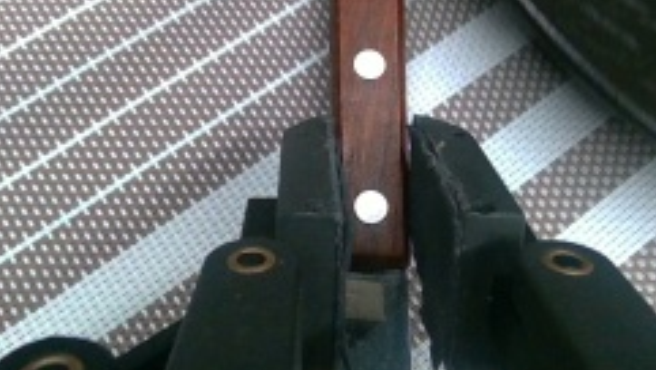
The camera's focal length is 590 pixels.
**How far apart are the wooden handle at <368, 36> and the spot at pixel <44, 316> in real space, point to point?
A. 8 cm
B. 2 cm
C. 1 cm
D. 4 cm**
A. 8 cm

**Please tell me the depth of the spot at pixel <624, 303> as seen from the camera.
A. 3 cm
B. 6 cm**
B. 6 cm

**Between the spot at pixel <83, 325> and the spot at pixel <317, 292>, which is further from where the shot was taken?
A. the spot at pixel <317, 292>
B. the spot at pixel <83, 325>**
B. the spot at pixel <83, 325>

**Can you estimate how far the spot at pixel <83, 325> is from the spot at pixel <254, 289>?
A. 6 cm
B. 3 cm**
A. 6 cm

